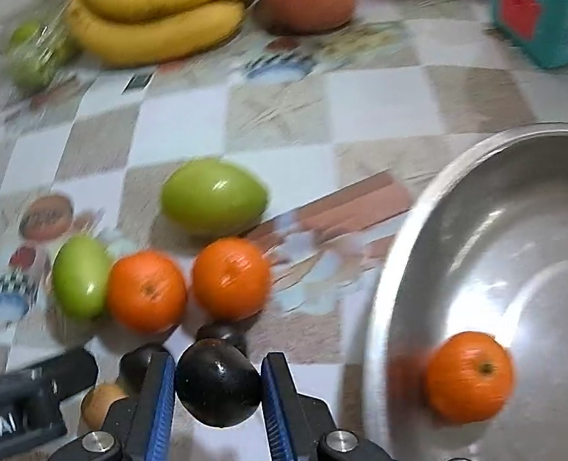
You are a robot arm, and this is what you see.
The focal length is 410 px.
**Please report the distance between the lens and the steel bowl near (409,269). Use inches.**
6.3 inches

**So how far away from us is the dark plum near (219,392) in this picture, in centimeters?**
10.9 centimeters

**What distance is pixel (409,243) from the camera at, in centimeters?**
16.2 centimeters

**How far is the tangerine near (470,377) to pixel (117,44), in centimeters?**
33.3 centimeters

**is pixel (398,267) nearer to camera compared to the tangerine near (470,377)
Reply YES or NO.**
NO

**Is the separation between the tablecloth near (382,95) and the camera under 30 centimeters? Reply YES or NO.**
YES

